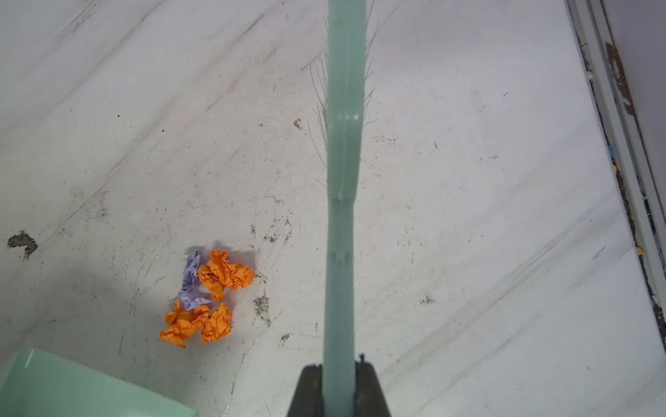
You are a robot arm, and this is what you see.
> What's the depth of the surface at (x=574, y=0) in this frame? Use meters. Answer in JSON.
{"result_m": 0.327}
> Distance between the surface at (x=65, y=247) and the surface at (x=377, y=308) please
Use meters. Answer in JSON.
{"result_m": 0.316}
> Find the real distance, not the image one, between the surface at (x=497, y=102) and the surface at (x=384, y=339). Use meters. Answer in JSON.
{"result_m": 0.238}
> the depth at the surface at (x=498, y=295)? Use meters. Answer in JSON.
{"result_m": 0.307}
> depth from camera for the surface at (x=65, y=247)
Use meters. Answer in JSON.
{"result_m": 0.336}
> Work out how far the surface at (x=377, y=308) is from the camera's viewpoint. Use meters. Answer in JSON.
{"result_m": 0.314}
